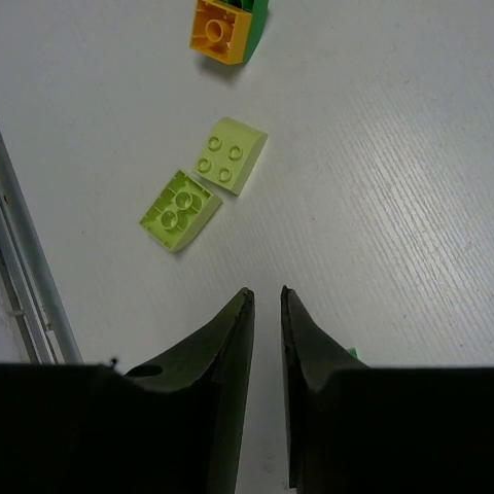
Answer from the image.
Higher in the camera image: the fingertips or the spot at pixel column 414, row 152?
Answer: The spot at pixel column 414, row 152.
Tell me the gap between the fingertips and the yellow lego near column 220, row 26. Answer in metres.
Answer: Roughly 0.196 metres.
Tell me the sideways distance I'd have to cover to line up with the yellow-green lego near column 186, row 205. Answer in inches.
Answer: 2.4 inches to the left.
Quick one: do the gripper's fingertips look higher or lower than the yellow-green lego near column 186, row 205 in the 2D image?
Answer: Lower.
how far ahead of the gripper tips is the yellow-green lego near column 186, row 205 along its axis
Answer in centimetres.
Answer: Roughly 12.0 centimetres.
